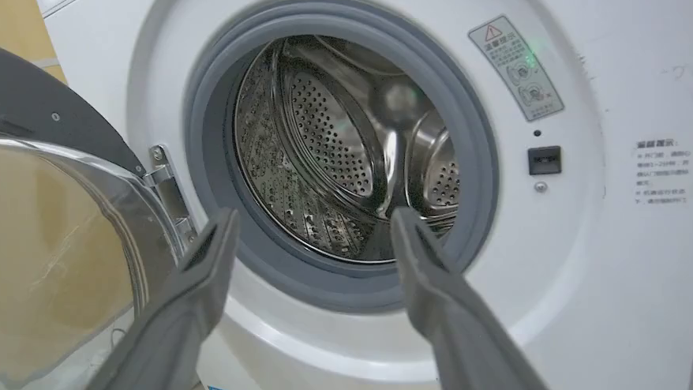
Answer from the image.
- From this vantage point, how far off is the spot at pixel (249, 28)? Round it.
- 34 cm
- From this vantage point, how far off is the spot at pixel (461, 26)? Round it.
- 29 cm
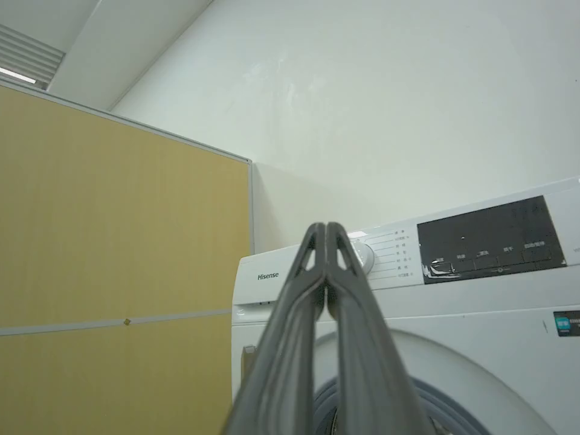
- From this vantage point, how far off is the spot at pixel (90, 134)? Round it.
- 98 cm
- From this vantage point, how far off is the spot at pixel (168, 77)? Round it.
- 206 cm
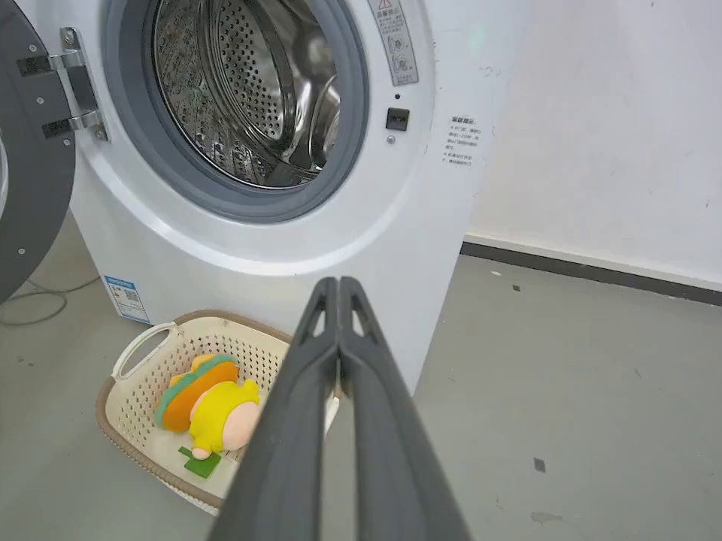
- From this vantage point, how far off is the spot at pixel (596, 376)? Round it.
- 75 cm
- From this vantage point, how far off is the spot at pixel (110, 213)? Round it.
- 54 cm
